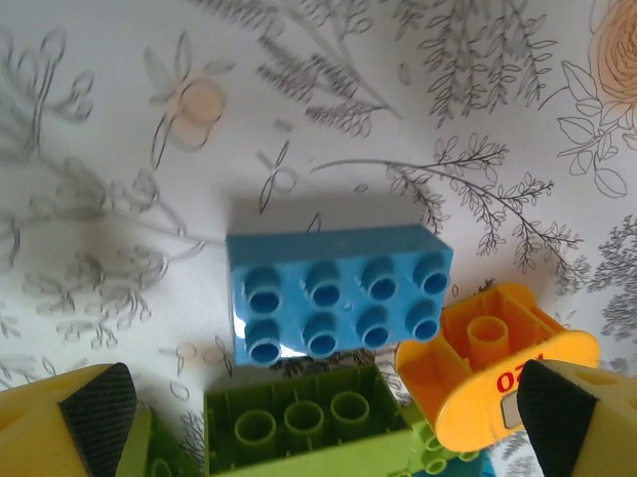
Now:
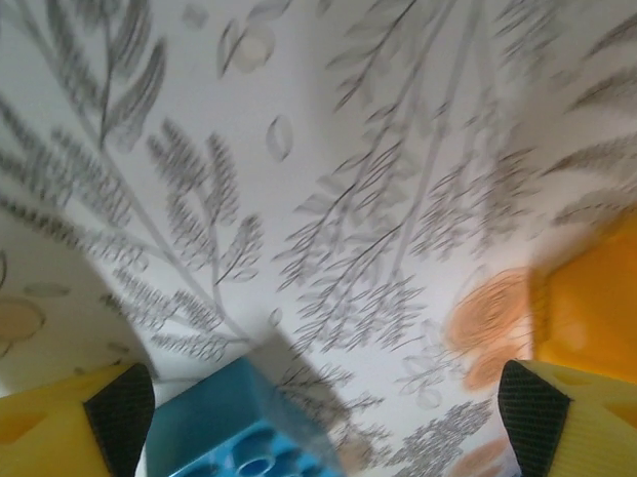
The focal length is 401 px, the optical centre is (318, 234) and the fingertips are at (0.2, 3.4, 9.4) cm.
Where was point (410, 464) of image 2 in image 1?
[622, 290]
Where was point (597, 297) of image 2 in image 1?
out of view
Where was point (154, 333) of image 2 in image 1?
[306, 106]
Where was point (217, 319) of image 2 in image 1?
[354, 82]
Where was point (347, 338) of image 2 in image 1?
[483, 94]
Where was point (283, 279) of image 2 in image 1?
[398, 24]
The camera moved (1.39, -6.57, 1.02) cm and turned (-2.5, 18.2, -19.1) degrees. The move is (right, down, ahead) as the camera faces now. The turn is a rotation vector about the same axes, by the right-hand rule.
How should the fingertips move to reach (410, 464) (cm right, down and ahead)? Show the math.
Same point in image 1: (622, 290)
Lens distortion: small
With the camera's turn undone = (622, 290) rotated by (2.5, -18.2, 19.1) degrees = (431, 327)
Disparity in y = 327 - 464 = -137 px
Pixels from centre = 327 - 234 = 93 px
Depth = (focal length × move down - pixels from centre × move ahead) / disparity = (401 × (-6.57) - 93 × 1.02) / (-137) = (-2634.57 - 94.86) / (-137) = -2729.43 / (-137) = 19.9 cm
Right of the camera = (x - centre x) × depth / focal length = (410 - 318) × 19.9 / 401 = 4.6 cm
Down from the camera = (y - centre y) × depth / focal length = (464 - 234) × 19.9 / 401 = 11.4 cm
Offset = (right, down, depth) - fingertips = (4.6, 11.4, 19.9) - (0.2, 3.4, 9.4) = (4.4, 8.0, 10.5) cm
Would closing now pinch that exact spot? no
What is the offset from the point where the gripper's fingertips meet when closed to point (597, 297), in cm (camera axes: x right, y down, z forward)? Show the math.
Same point in image 1: out of view, so can't triangulate
Estimated depth ≈ 13.2 cm
Right of the camera = (x - centre x) × depth / focal length = (597 - 318) × 13.2 / 401 = 9.2 cm
Down from the camera = (y - centre y) × depth / focal length = (297 - 234) × 13.2 / 401 = 2.1 cm
Offset = (right, down, depth) - fingertips = (9.2, 2.1, 13.2) - (0.2, 3.4, 9.4) = (9.0, -1.3, 3.8) cm
Would closing now pinch that exact spot? no
